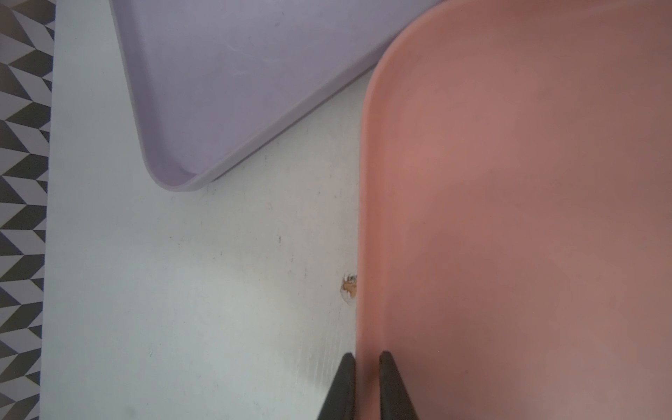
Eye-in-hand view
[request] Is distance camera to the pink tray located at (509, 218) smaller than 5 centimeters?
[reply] No
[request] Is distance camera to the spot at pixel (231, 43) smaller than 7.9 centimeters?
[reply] No
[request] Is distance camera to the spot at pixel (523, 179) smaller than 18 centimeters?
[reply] Yes
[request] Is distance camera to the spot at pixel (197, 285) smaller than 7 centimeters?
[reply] No
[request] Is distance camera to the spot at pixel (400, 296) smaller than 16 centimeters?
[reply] Yes
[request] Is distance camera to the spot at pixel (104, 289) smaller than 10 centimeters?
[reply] No
